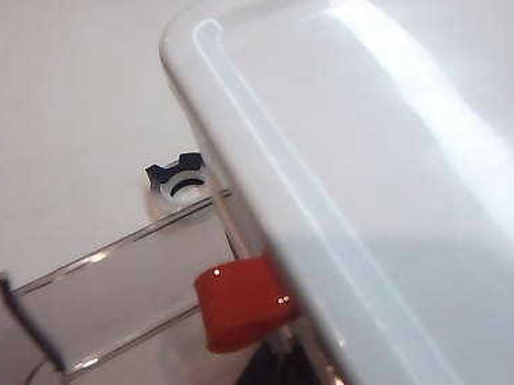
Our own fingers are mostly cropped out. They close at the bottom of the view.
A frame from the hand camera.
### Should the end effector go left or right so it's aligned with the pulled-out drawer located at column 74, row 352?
left

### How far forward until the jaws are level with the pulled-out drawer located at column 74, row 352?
166 millimeters

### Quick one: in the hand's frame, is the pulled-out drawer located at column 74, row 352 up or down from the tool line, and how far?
down: 205 millimeters

